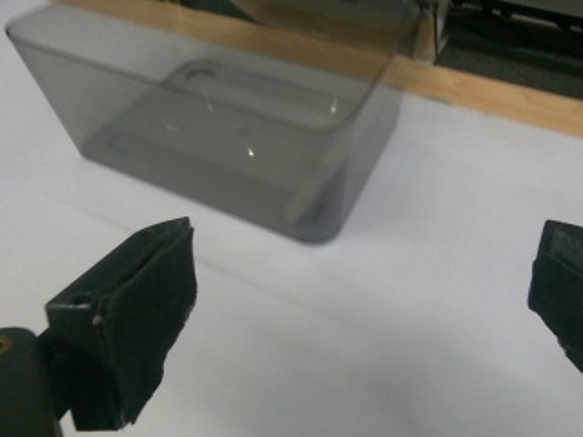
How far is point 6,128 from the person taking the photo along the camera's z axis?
1.146 feet

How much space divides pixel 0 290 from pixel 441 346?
0.865ft

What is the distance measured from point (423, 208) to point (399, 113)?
0.111 m

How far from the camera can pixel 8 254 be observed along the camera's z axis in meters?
0.267

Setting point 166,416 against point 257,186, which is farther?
point 257,186

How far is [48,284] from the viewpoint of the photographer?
25.2 centimetres

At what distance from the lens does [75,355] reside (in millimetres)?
64

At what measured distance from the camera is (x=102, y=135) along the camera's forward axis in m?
0.282

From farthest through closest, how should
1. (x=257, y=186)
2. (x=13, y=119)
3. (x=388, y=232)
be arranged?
(x=13, y=119) > (x=388, y=232) > (x=257, y=186)

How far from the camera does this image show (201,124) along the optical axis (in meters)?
0.222

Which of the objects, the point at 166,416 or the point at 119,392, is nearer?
the point at 119,392

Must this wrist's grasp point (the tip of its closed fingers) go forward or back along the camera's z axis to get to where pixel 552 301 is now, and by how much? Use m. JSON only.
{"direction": "back", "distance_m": 0.031}

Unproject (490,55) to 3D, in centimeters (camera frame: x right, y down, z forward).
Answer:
(83.1, -68.0, 158.2)

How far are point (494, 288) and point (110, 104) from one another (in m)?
0.263

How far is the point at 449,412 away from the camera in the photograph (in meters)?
0.196

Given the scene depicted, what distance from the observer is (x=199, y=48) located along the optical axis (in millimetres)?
428

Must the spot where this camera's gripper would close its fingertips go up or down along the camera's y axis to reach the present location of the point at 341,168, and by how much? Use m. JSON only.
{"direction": "up", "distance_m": 0.035}

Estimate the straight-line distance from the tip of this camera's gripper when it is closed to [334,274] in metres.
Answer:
0.141

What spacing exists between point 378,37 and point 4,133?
32.0cm

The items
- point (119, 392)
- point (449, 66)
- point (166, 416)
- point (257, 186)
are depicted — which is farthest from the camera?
point (449, 66)

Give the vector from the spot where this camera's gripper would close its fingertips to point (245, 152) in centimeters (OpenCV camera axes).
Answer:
(-4.3, -4.5, 11.0)

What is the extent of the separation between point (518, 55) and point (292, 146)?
70.51 inches

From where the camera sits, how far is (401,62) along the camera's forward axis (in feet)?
0.847

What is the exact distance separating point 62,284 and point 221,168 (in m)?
0.120

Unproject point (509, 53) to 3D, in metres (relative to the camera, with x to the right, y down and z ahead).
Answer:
(0.916, -0.695, 1.592)

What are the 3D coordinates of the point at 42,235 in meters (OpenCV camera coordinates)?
(-0.166, 0.012, 0.276)
